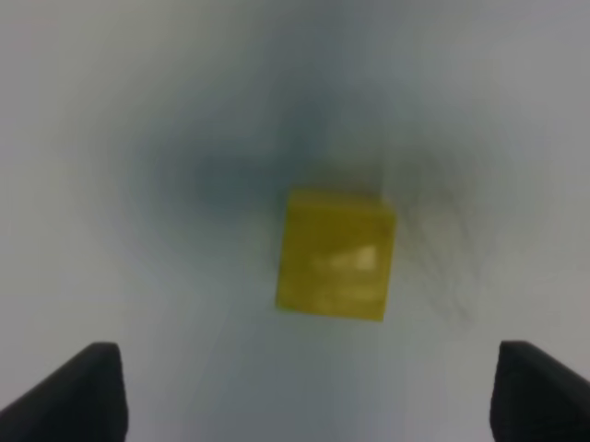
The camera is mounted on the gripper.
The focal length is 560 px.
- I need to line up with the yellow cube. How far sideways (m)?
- Right: 0.011 m.
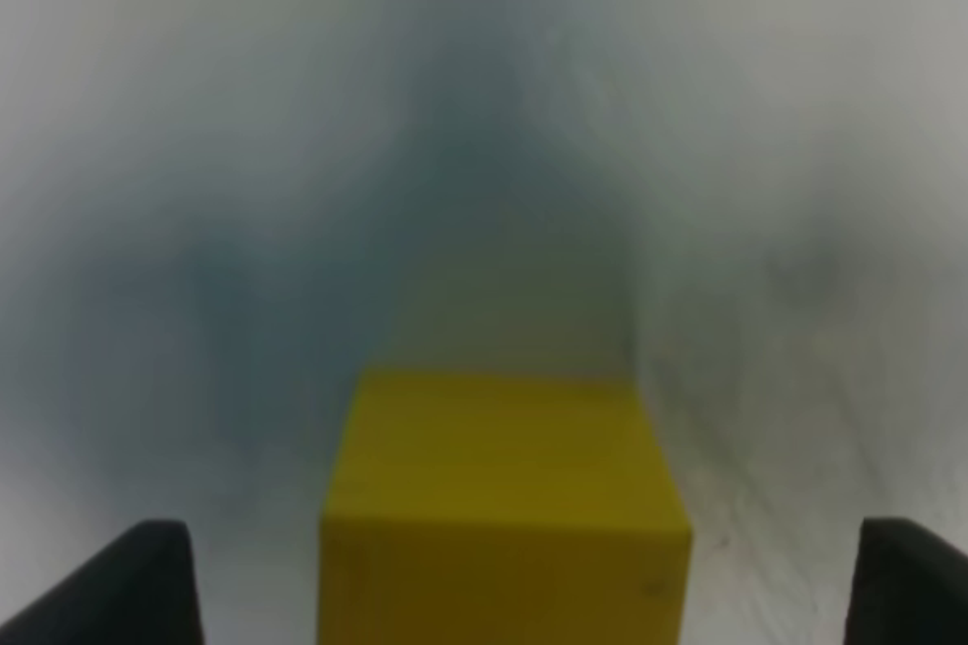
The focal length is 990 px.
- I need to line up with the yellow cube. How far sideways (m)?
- Left: 0.003 m.
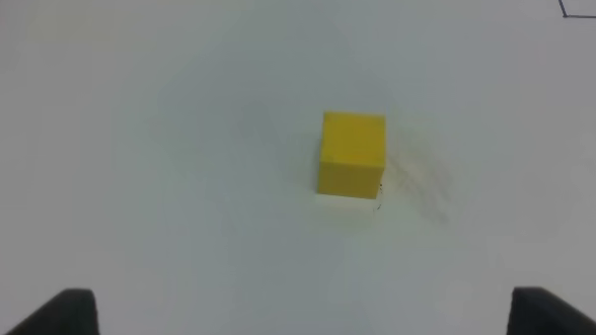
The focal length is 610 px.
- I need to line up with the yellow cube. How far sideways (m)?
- Right: 0.036 m.
